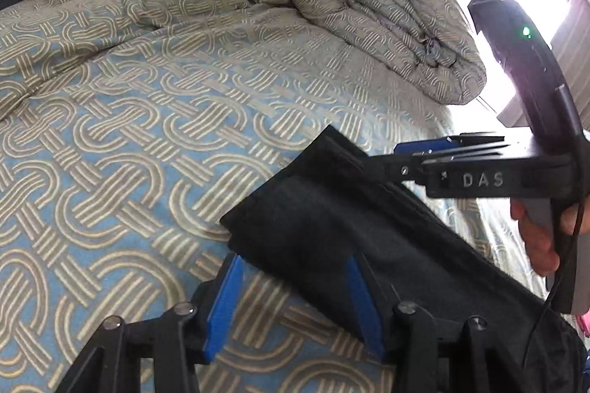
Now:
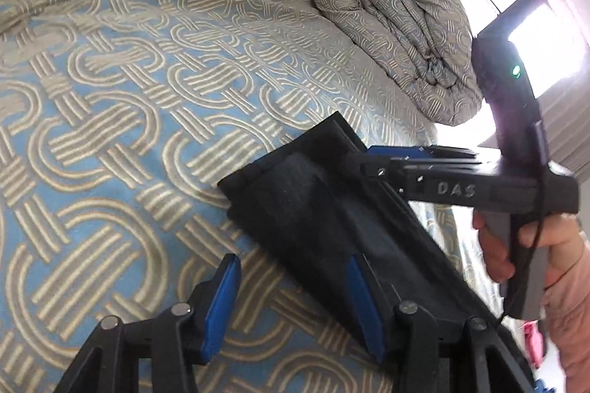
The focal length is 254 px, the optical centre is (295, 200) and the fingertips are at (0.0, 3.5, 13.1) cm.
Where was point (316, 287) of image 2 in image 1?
[323, 300]
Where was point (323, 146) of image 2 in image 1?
[318, 163]
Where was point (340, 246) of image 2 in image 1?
[342, 257]
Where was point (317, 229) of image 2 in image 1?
[316, 245]
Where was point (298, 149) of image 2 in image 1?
[295, 171]
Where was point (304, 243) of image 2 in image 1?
[304, 261]
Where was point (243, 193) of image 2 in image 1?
[240, 223]
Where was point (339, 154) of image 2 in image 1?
[335, 167]
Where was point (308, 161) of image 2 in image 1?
[302, 182]
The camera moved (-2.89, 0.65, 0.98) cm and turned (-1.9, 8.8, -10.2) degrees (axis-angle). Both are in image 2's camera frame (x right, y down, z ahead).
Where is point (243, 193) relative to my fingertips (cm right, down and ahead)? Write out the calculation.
In image 1: (240, 223)
Lens distortion: small
Corrected for the turn = (240, 223) rotated by (1.9, -8.8, 10.2) degrees = (195, 201)
Shift in x = 195 - 243 = -48 px
Pixels from centre = 195 - 295 = -100 px
Depth = (focal length * move right - pixels from centre * move ahead) / shift = (254 * (-2.89) - (-100) * 0.98) / (-48) = (-734.06 - (-98)) / (-48) = -636.06 / (-48) = 13.3 cm
Right of the camera = (x - centre x) * depth / focal length = (243 - 295) * 13.3 / 254 = -2.7 cm
Down from the camera = (y - centre y) * depth / focal length = (193 - 200) * 13.3 / 254 = -0.4 cm
From the fingertips = (right, down, depth) - fingertips = (-2.7, -0.4, 13.3) - (0.0, 3.5, 13.1) = (-2.7, -3.9, 0.2) cm
Between the fingers? no
